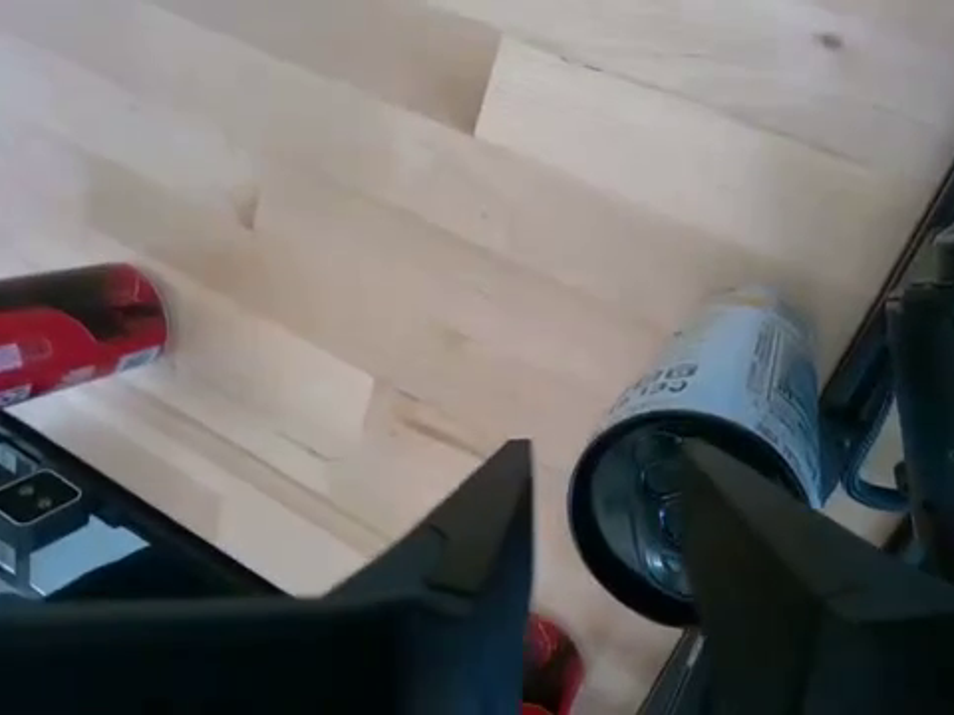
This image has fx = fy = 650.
**Question:** What distance is the red can at pixel column 22, row 336 from the robot's fingertips, in m?
**Answer:** 0.342 m

